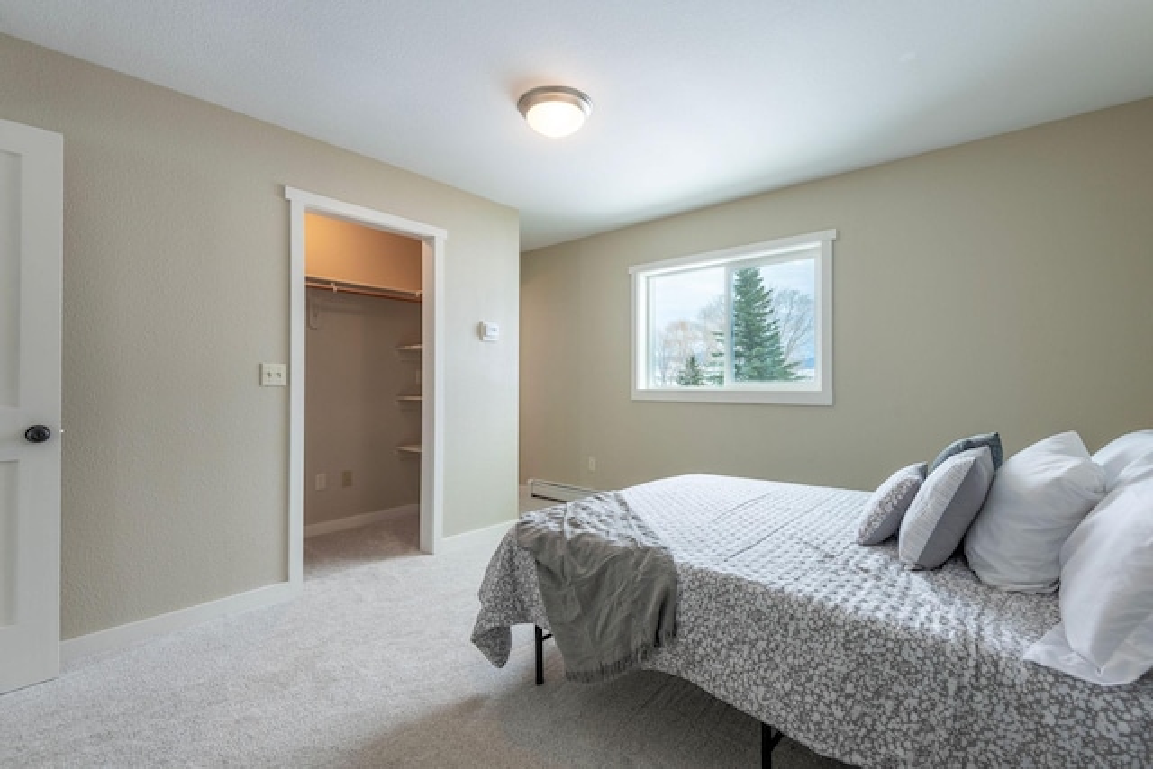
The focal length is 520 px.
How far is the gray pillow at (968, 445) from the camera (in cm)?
180.7
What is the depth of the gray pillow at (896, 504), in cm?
169.1
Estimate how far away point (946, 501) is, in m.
1.483
